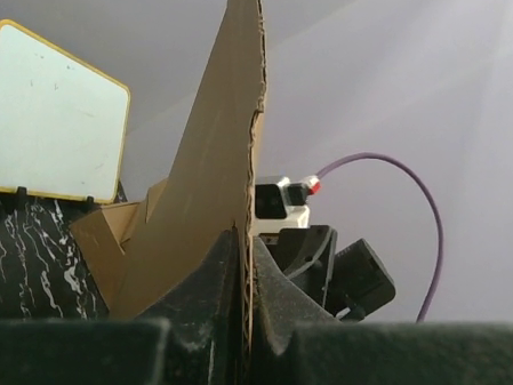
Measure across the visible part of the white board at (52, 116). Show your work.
Real size ≈ 21.0 cm
Opposite edges: (40, 196), (62, 50)
Size in pixels = sqrt((62 - 40)^2 + (196 - 50)^2) = 148 px
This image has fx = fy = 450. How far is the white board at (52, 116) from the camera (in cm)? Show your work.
Depth = focal length * real size / size in pixels = 450 * 21.0 / 148 = 63.9 cm
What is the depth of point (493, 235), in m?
0.71
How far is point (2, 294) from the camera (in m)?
0.52
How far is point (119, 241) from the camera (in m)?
0.69
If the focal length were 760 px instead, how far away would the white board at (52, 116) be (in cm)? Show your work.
Depth = focal length * real size / size in pixels = 760 * 21.0 / 148 = 107.8 cm
